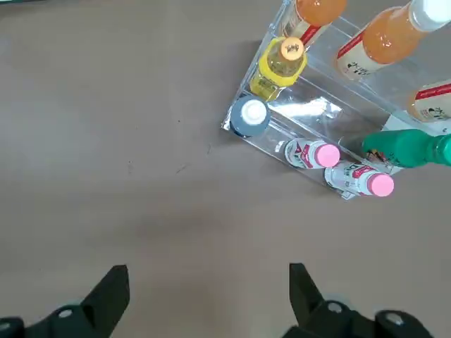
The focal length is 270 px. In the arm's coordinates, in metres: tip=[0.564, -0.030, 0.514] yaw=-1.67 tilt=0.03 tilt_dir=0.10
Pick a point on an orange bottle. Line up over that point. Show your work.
Orange bottle: pixel (383, 35)
Spot straight below the gripper: (225, 175)
Error right in the image: about 0.194 m
Error up in the image: about 0.196 m
Image right, in the arm's axes = (cos(yaw), sin(yaw)) = (cos(-1.67), sin(-1.67)) = (-0.099, -0.995)
Image up, in the arm's axes = (-sin(yaw), cos(yaw)) = (0.995, -0.099)
Move = error right * image right + error up * image up = 0.194 * (-0.099, -0.995) + 0.196 * (0.995, -0.099) = (0.176, -0.212) m
Target = tip + move = (0.564, -0.030) + (0.176, -0.212) = (0.740, -0.242) m
Length of the move = sqrt(0.176^2 + (-0.212)^2) = 0.276 m
Lined up to begin with (within 0.02 m)? 0.276 >= 0.02, so no
